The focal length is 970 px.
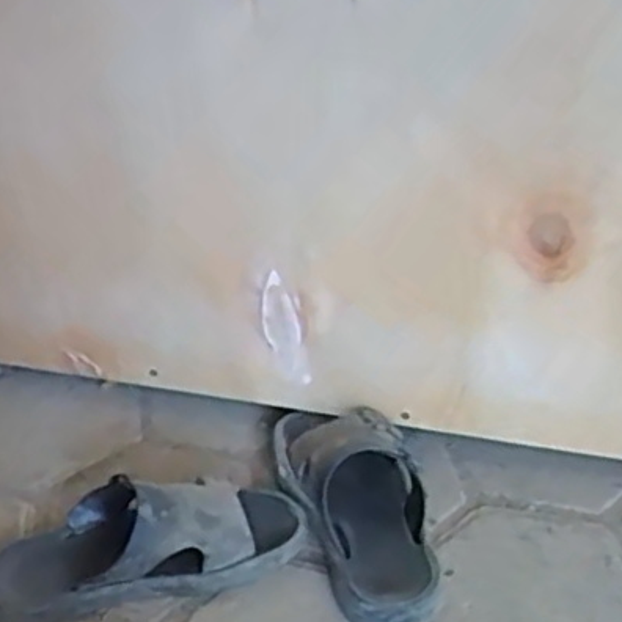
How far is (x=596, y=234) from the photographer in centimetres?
73.3

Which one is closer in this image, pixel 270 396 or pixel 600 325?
pixel 600 325

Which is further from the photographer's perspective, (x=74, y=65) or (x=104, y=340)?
(x=104, y=340)

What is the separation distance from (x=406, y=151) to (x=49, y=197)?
360 millimetres

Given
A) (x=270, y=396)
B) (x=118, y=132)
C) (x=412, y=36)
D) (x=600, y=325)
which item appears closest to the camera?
(x=412, y=36)

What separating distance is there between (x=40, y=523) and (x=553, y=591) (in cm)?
46.2

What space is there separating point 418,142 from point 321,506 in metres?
0.325

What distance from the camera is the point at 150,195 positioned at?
2.900ft

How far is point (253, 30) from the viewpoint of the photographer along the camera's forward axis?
2.426 ft

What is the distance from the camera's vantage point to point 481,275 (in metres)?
0.802

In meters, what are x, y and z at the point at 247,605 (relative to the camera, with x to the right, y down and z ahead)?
(-0.052, 0.242, 0.799)

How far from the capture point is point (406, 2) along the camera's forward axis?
2.204 feet

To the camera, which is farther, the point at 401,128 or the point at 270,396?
the point at 270,396

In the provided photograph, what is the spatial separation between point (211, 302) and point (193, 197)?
11.0 cm

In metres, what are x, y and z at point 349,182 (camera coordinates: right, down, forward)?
(0.032, -0.105, 0.790)

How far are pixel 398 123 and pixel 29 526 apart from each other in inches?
19.68

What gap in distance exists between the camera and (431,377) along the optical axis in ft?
2.884

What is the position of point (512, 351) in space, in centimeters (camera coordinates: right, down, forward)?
(17.5, 3.5, 83.2)

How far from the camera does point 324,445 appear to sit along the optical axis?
874mm

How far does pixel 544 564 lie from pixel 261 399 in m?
0.319

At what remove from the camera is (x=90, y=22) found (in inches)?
31.78

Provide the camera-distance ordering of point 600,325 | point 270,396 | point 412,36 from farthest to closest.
point 270,396 > point 600,325 > point 412,36

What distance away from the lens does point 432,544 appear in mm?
843
